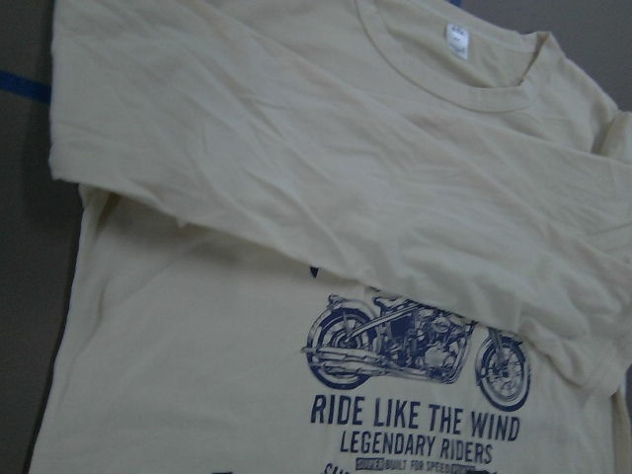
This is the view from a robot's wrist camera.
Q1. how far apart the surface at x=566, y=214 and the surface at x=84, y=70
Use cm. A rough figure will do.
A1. 35

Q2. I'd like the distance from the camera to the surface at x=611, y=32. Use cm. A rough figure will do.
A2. 42

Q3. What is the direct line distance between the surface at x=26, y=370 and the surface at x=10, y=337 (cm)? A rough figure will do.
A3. 2

